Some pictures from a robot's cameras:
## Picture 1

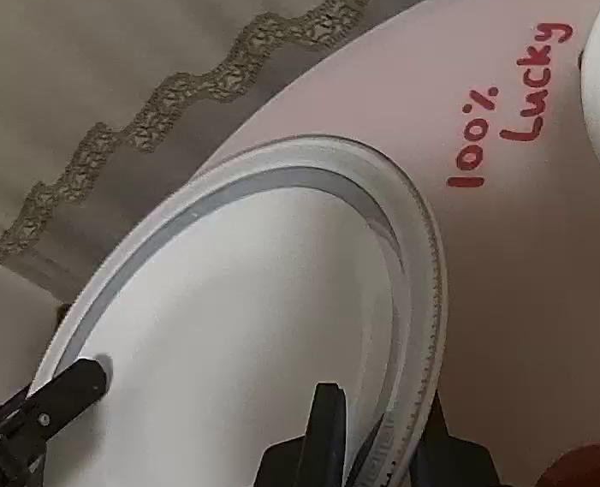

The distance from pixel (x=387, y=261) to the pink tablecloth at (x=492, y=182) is 51 millimeters.
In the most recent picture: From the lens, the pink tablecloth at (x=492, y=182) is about 167 millimeters away.
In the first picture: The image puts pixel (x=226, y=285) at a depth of 189 millimeters.
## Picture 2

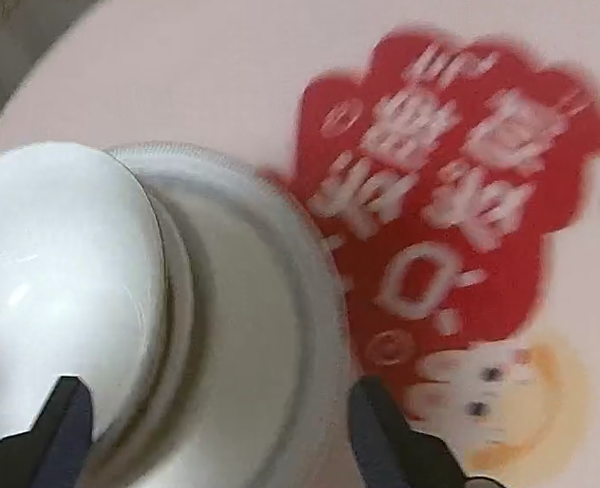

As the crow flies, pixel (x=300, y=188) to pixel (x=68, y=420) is 185 millimeters.
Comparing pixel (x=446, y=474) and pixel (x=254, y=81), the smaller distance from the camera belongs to pixel (x=446, y=474).
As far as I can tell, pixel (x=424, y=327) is 218 millimeters from the camera.
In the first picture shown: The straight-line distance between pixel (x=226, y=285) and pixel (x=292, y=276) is 29 millimeters.
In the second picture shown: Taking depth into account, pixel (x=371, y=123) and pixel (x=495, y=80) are 74 millimeters apart.
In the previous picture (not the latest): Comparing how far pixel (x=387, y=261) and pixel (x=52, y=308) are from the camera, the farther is pixel (x=52, y=308).
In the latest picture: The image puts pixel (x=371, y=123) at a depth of 272 millimeters.
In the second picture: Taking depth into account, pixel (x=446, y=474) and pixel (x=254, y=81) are 262 millimeters apart.
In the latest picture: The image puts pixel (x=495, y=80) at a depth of 269 millimeters.
